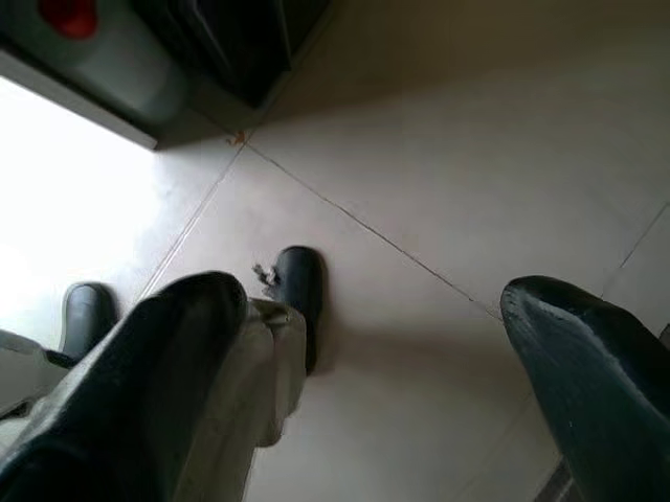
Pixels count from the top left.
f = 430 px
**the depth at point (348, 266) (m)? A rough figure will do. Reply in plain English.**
Somewhere near 0.63 meters.

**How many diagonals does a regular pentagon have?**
A regular pentagon has five diagonals.

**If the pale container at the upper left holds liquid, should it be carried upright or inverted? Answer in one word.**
Upright

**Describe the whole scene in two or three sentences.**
The camera looks down at a pale tiled floor, with two dark gripper fingers reaching in from the bottom of the view. Someone in light trousers and dark footwear stands at the lower left. A pale container with a red part and some dark items sit in the upper left corner, near a very bright area.

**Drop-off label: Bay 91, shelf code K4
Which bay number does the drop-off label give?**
The label gives bay 91.

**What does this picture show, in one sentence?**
It shows a downward view of a tiled floor between two dark gripper fingers, with a person's feet and a few items off to the left.

